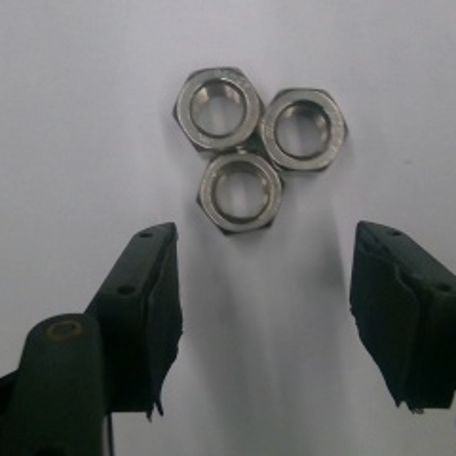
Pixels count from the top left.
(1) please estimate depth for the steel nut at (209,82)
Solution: about 4.3 inches
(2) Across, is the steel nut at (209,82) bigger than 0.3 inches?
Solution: yes
